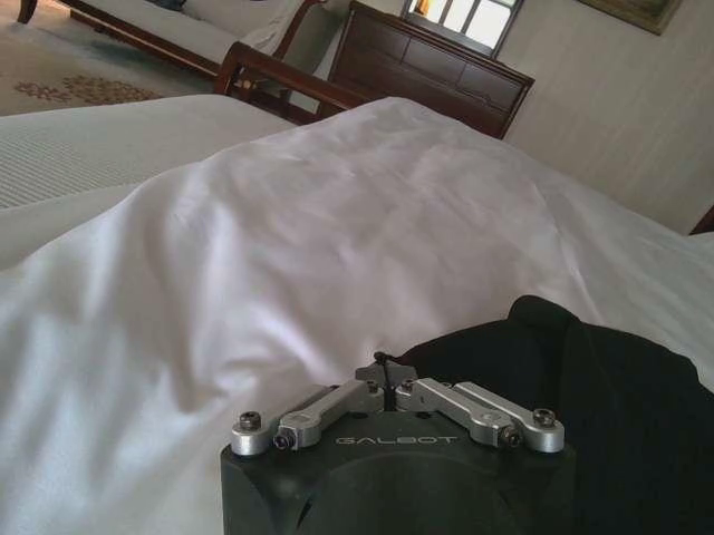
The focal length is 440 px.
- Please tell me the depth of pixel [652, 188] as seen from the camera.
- 301.6cm
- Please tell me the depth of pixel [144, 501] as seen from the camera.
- 15.1cm
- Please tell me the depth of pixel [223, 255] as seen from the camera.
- 26.4cm
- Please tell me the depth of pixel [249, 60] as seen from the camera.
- 135.2cm
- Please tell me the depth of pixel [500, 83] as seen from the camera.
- 254.7cm
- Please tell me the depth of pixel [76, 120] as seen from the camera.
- 77.6cm
